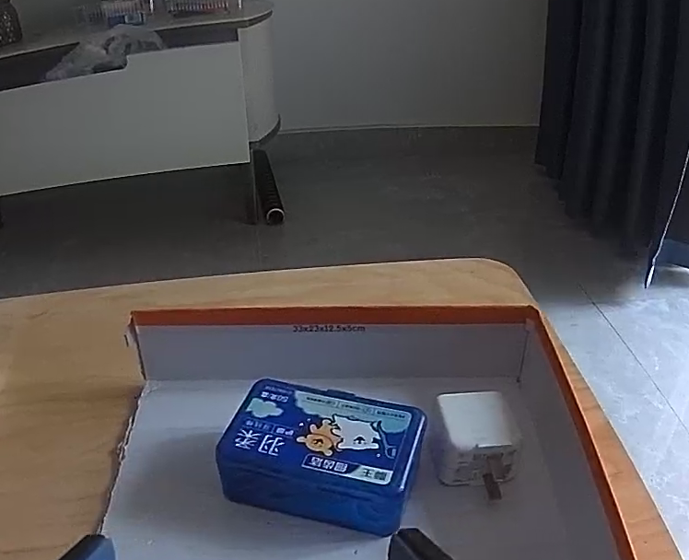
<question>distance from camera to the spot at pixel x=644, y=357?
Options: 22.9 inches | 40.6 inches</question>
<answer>40.6 inches</answer>
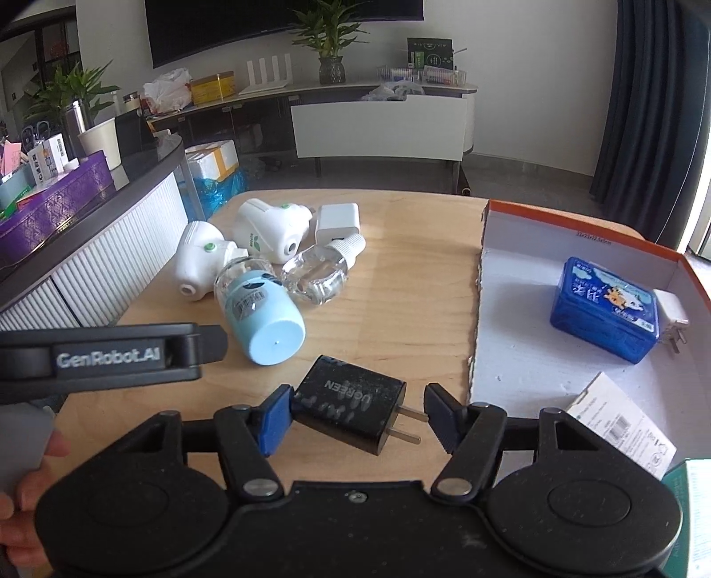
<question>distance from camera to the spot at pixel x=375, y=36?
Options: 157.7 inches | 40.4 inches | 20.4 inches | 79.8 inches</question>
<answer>40.4 inches</answer>
